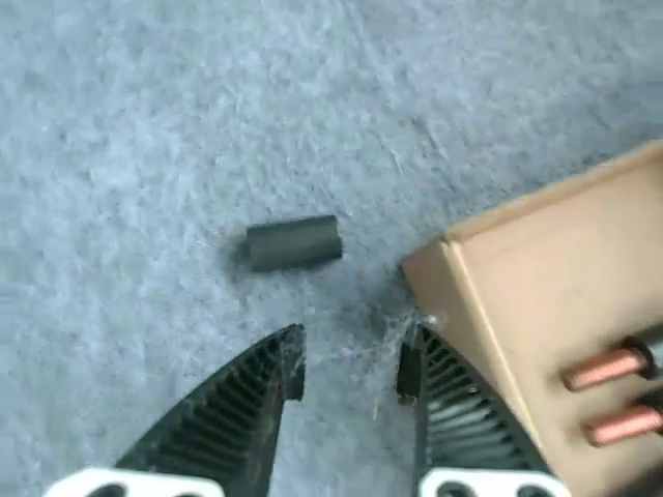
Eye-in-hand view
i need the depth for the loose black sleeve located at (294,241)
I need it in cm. ~16.9cm
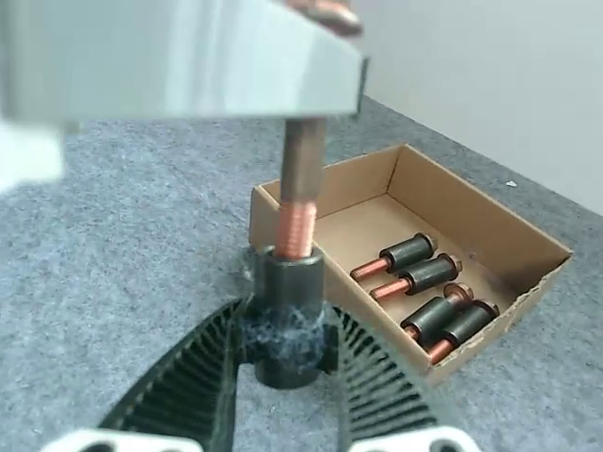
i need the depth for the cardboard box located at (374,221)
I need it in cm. ~34.9cm
